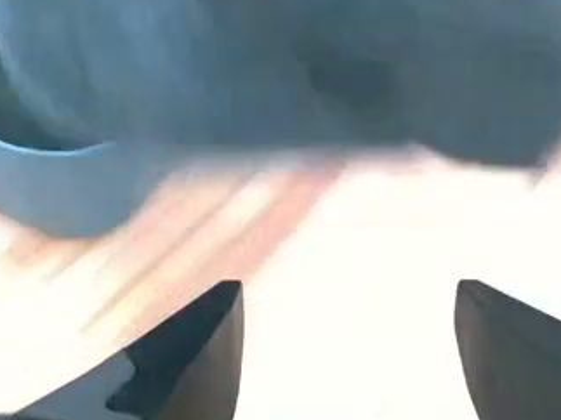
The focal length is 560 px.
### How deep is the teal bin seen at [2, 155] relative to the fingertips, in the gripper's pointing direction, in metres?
0.137 metres.

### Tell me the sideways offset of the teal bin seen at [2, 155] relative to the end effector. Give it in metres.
Left 0.139 metres.

